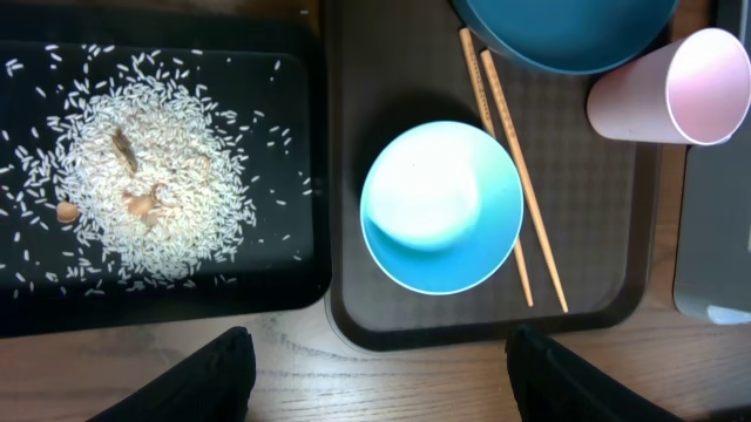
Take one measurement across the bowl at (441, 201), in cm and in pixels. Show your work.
Real size ≈ 12.2 cm
Opposite edges: (441, 121), (441, 294)
Apparent size = 294 - 121 = 173 px
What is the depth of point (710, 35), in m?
0.25
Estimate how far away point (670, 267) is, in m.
0.38
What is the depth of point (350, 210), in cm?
29.6
